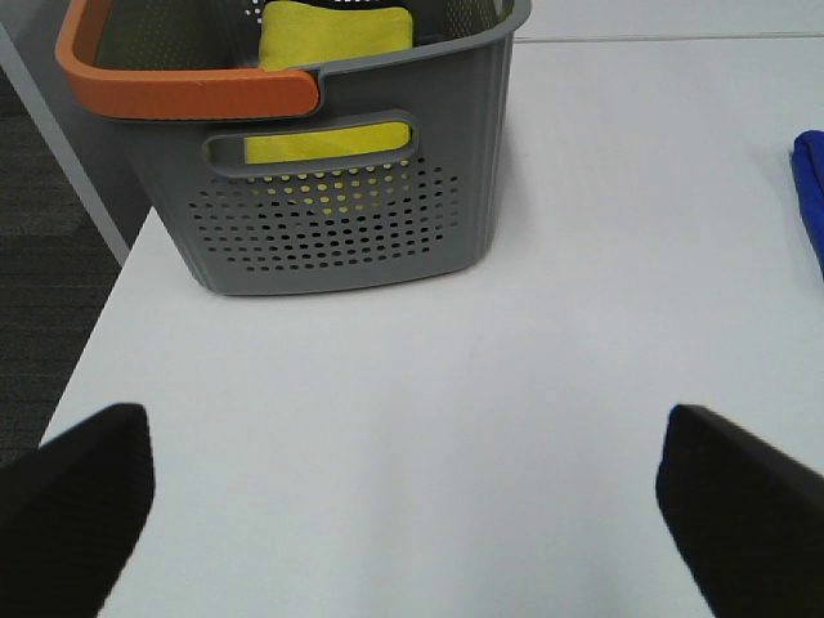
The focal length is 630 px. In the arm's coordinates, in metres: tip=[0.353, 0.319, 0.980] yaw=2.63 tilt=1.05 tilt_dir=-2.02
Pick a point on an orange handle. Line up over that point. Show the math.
Orange handle: at (180, 90)
Going straight down, the gripper lands: below the picture
Offset right in the picture ≈ -0.110 m
Offset up in the picture ≈ 0.204 m
Picture right, in the arm's axes = (cos(yaw), sin(yaw)) = (cos(2.63), sin(2.63)) = (-0.872, 0.490)
Picture up, in the arm's axes = (-sin(yaw), cos(yaw)) = (-0.490, -0.872)
Move = offset right * picture right + offset up * picture up = -0.110 * (-0.872, 0.490) + 0.204 * (-0.490, -0.872) = (-0.004, -0.232) m
New position = tip + move = (0.353, 0.319) + (-0.004, -0.232) = (0.349, 0.087) m
Distance to move = sqrt((-0.004)^2 + (-0.232)^2) = 0.232 m
Lined up before moving (within 0.02 m)? 0.232 >= 0.02, so no
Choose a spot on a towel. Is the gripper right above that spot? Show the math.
Towel: at (811, 193)
Going straight down, the gripper lands: below the picture
Offset right in the picture ≈ 0.253 m
Offset up in the picture ≈ 0.265 m
Picture right, in the arm's axes = (cos(yaw), sin(yaw)) = (cos(2.63), sin(2.63)) = (-0.872, 0.490)
Picture up, in the arm's axes = (-sin(yaw), cos(yaw)) = (-0.490, -0.872)
Move = offset right * picture right + offset up * picture up = 0.253 * (-0.872, 0.490) + 0.265 * (-0.490, -0.872) = (-0.350, -0.107) m
New position = tip + move = (0.353, 0.319) + (-0.350, -0.107) = (0.003, 0.212) m
Distance to move = sqrt((-0.350)^2 + (-0.107)^2) = 0.366 m
Lined up (within 0.02 m)? 0.366 >= 0.02, so no
